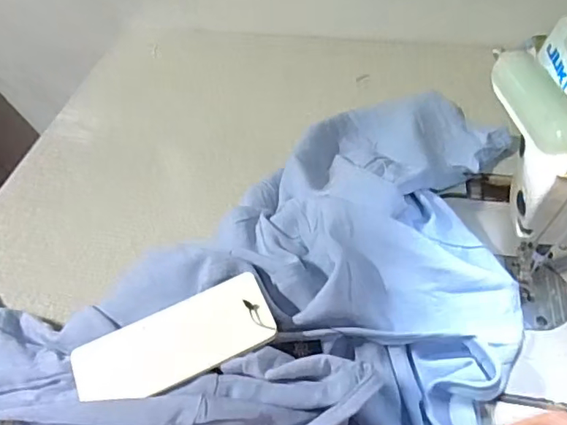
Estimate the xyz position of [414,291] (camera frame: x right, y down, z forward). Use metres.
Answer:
(0.087, 0.052, 0.360)

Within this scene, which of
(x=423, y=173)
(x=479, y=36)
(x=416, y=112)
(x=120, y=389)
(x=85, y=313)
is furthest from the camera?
(x=479, y=36)

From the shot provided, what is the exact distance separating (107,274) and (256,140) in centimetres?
19.8

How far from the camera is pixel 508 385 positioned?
0.35m

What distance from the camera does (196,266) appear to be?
13.79 inches

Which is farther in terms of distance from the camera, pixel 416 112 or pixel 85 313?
pixel 416 112

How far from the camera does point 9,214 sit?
1.527 feet

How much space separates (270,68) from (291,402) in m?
0.41

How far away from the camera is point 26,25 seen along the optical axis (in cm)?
72.8

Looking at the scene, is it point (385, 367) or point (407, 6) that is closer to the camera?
point (385, 367)

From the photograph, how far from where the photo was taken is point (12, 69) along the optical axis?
770mm

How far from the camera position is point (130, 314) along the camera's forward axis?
0.34 metres

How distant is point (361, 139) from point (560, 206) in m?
0.23

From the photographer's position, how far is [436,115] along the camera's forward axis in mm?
530

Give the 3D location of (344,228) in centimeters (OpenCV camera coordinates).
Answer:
(4.0, 1.1, 35.5)

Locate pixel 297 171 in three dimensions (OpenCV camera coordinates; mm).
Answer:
(11, -33, 441)

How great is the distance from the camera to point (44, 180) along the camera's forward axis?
1.626ft

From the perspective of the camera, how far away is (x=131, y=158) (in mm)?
515

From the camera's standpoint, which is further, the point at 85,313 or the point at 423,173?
the point at 423,173

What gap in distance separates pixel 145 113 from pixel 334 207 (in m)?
0.28

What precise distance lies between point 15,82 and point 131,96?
320 mm

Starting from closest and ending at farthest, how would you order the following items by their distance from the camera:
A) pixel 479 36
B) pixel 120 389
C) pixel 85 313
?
pixel 120 389 → pixel 85 313 → pixel 479 36

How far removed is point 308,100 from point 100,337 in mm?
343
